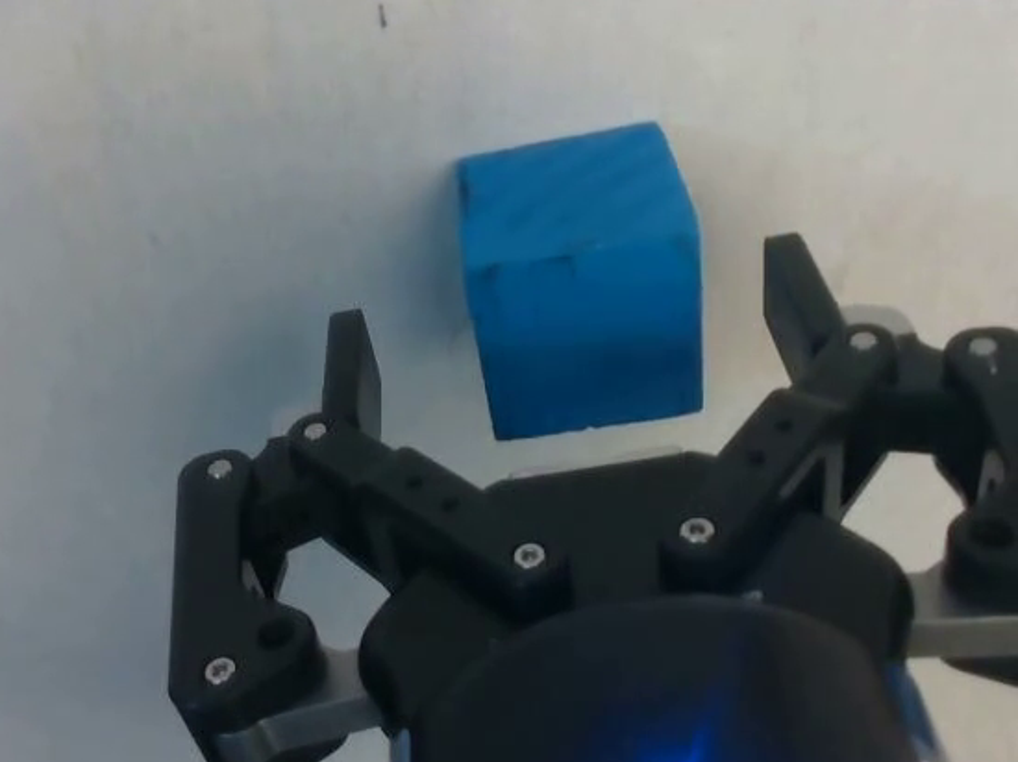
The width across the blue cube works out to 4.8 cm.
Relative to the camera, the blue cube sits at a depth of 23.9 cm.
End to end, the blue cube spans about 6.8 cm.
